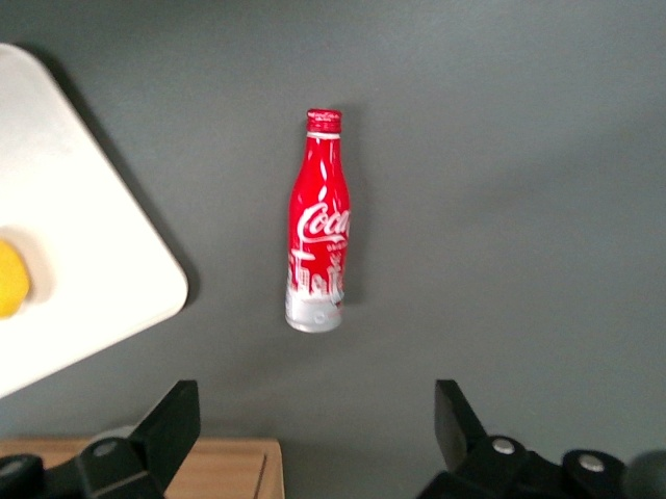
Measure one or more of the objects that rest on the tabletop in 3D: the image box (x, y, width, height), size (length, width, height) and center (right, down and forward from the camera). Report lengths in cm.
1. red Coca-Cola bottle: [285, 109, 65, 224]; [18.1, 4.8, 5.3]; [-1.1, -2.3, 34.3] cm

